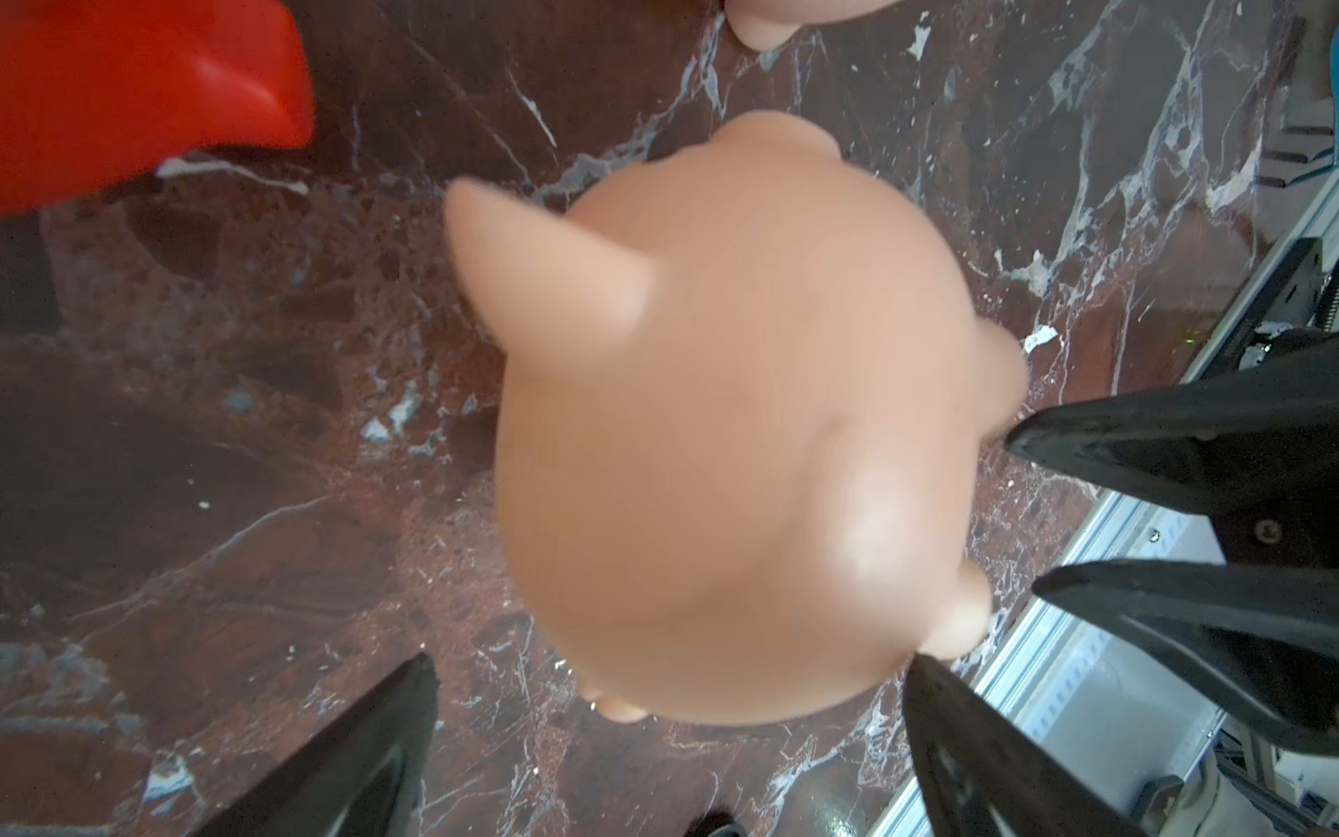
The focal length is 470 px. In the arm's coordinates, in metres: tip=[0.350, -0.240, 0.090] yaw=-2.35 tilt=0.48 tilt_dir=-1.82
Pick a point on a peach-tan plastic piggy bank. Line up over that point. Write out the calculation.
Peach-tan plastic piggy bank: pixel (760, 385)
Going straight down, the gripper lands at: (576, 521)
Offset right in the image ≈ 0.007 m
Offset up in the image ≈ 0.060 m
Image right, in the arm's axes = (cos(yaw), sin(yaw)) = (cos(-2.35), sin(-2.35)) = (-0.703, -0.711)
Image up, in the arm's axes = (-sin(yaw), cos(yaw)) = (0.711, -0.703)
Move = offset right × image right + offset up × image up = 0.007 × (-0.703, -0.711) + 0.060 × (0.711, -0.703) = (0.038, -0.047) m
Goal = tip + move = (0.350, -0.240) + (0.038, -0.047) = (0.388, -0.287) m
Distance to move = √(0.038² + (-0.047)²) = 0.060 m
Lined up before the move (within 0.02 m)? 0.060 ≥ 0.02, so no
